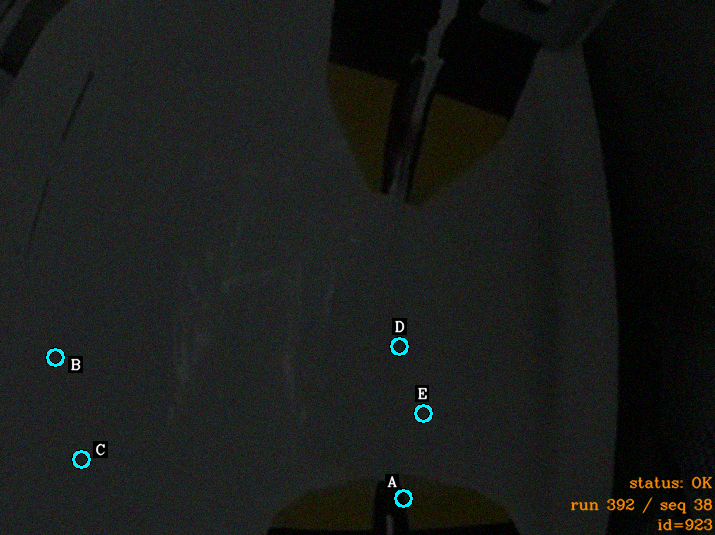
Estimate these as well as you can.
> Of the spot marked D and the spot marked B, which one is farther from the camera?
The spot marked B
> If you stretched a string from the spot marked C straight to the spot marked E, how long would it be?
11.4 inches
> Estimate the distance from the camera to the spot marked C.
11.9 inches
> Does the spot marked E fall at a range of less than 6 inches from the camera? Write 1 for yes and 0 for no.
0
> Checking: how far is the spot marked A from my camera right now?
3.7 inches
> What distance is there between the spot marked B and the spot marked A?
15.6 inches
